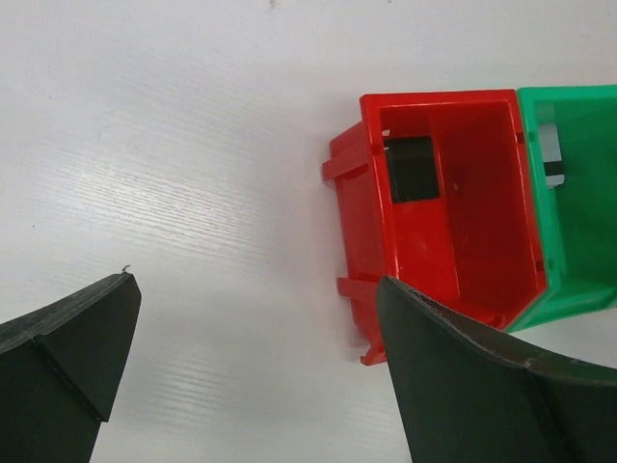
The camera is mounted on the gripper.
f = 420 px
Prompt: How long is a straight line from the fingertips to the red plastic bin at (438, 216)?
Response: The red plastic bin at (438, 216) is 25.1 cm away.

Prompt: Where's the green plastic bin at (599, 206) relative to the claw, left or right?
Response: Right.

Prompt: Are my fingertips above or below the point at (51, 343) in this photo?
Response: The fingertips appear above the point at (51, 343) in the photo.

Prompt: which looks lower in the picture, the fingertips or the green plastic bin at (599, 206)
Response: In the picture, the fingertips appear lower than the green plastic bin at (599, 206).

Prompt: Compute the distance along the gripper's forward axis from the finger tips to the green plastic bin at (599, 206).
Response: Approximately 15.9 cm.

